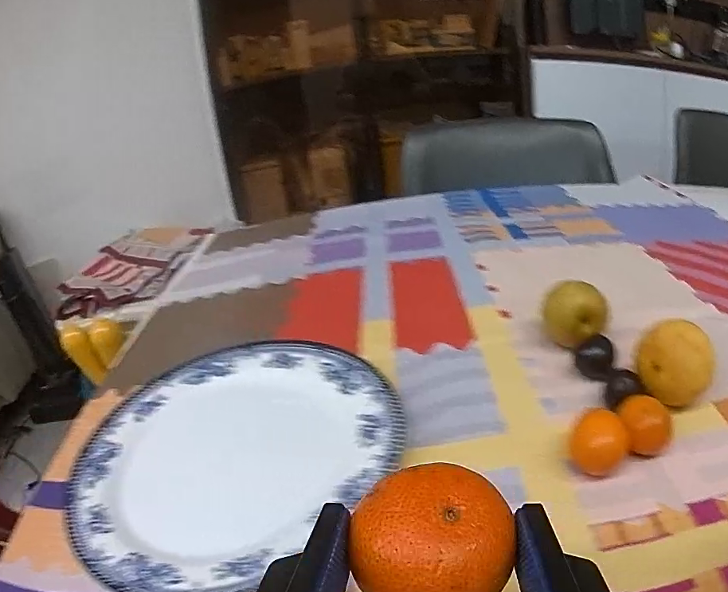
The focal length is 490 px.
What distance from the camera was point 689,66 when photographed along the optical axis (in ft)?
3.386

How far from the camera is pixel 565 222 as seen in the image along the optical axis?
55.7cm

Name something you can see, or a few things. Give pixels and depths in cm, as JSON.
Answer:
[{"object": "orange", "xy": [432, 542], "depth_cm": 8.7}, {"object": "plate", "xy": [235, 468], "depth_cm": 25.9}]

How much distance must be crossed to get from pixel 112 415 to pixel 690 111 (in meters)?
1.105

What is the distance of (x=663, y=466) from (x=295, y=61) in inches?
51.95

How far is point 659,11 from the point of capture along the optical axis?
1281 millimetres

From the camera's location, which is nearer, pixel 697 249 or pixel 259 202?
pixel 697 249

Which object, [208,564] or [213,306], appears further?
[213,306]

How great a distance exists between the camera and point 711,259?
1.401 feet

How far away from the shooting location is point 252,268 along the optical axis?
1.830ft

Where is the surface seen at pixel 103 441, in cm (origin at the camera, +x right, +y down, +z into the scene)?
(-18.0, 8.8, 28.9)

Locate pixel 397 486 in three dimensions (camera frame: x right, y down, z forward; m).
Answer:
(0.007, 0.041, 0.101)

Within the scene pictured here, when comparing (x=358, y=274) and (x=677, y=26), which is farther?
(x=677, y=26)

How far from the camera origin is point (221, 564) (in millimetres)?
195

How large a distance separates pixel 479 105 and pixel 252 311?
3.675ft

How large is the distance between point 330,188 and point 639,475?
4.281 feet

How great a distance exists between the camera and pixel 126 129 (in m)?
1.518

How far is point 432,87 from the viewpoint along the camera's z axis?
1298 millimetres
